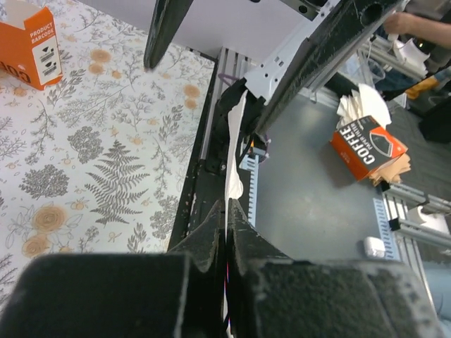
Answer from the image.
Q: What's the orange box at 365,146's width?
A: 126mm
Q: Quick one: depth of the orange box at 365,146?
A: 681mm
